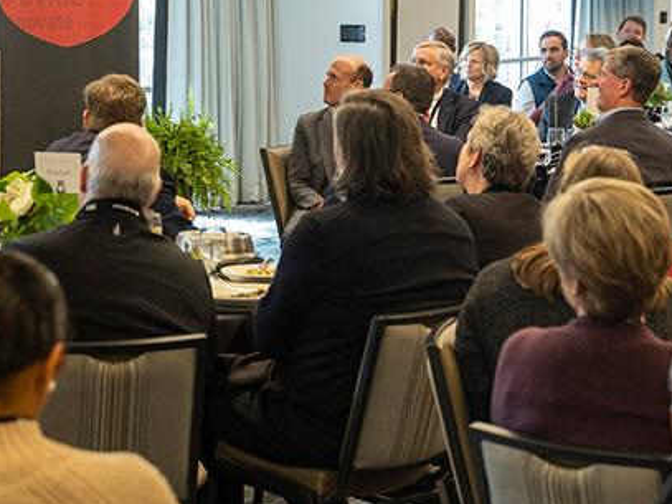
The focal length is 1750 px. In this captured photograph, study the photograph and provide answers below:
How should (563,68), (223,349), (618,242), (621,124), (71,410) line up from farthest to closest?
(563,68)
(621,124)
(223,349)
(71,410)
(618,242)

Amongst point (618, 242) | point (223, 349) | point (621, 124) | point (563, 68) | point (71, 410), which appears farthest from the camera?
point (563, 68)

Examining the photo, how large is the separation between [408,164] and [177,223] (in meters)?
2.18

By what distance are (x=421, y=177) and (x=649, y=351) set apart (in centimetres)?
146

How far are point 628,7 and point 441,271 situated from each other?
16148mm

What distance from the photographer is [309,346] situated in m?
4.28

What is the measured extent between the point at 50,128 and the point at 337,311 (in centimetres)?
439

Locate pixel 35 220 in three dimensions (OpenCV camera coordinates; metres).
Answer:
(-0.82, -0.09, 4.74)

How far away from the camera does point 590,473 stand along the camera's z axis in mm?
2792

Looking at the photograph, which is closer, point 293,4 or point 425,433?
point 425,433

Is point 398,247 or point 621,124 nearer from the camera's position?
point 398,247

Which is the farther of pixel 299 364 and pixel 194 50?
pixel 194 50

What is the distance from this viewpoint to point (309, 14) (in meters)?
13.2

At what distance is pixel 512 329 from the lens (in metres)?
3.61

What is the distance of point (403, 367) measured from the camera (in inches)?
160

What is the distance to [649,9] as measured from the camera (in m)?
20.5

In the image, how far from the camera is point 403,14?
1324cm

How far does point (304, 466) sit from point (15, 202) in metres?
1.10

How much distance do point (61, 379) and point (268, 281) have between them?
143cm

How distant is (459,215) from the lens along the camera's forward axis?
4.87m

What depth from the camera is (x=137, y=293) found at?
3.97 metres

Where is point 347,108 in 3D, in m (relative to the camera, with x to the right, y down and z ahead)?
(0.03, -0.36, 4.45)

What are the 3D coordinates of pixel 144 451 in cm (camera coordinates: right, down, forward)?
(-42, 44, 382)
